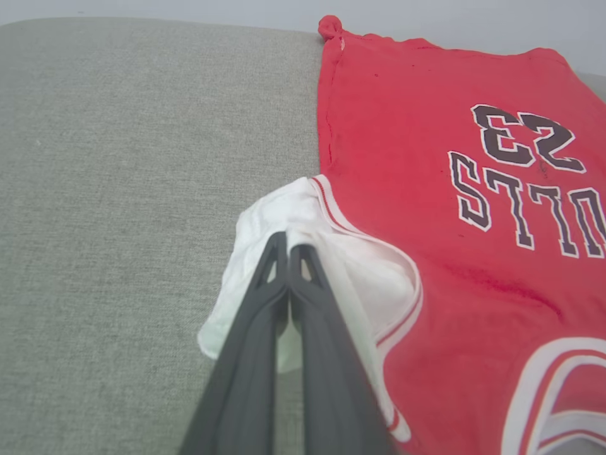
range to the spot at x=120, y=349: 6.0 in
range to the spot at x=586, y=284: 7.4 in
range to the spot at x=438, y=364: 6.2 in
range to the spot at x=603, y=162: 10.5 in
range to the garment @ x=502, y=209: 8.5 in
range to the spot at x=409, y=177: 8.9 in
